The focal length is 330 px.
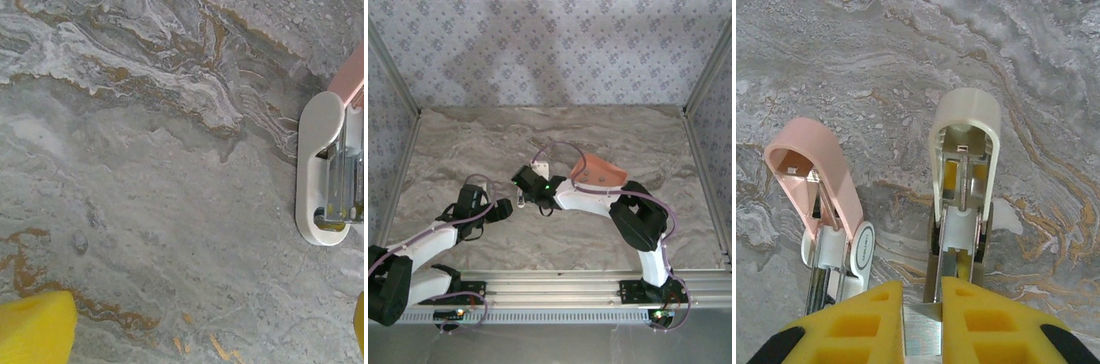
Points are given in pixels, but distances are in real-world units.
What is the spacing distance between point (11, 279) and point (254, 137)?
0.104 m

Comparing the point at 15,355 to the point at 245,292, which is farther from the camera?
the point at 245,292

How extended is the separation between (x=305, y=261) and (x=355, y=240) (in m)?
0.034

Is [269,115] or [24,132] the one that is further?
[269,115]

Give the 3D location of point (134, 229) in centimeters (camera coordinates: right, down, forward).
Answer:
(-1.7, 1.7, 11.9)

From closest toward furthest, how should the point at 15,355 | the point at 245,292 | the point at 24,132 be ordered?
1. the point at 15,355
2. the point at 24,132
3. the point at 245,292

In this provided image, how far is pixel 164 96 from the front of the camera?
0.129 meters

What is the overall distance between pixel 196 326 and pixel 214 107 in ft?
0.286

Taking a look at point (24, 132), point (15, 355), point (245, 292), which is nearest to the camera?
point (15, 355)

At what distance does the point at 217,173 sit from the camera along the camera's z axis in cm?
13.4

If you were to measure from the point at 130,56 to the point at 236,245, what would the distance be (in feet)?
0.277

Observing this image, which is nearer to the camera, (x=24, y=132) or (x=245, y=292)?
(x=24, y=132)

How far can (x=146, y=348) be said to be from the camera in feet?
0.378

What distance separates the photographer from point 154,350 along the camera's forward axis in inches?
4.57

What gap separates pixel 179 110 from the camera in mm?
131

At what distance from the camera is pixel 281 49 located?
154 millimetres

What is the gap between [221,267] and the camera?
12.9 cm

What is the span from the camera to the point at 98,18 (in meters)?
0.124

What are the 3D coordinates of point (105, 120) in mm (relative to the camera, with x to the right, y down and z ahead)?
(-27, -22, 120)

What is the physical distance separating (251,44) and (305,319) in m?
0.126

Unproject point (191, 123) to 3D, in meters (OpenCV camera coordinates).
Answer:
(0.004, -0.023, 0.132)

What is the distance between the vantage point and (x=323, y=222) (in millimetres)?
139
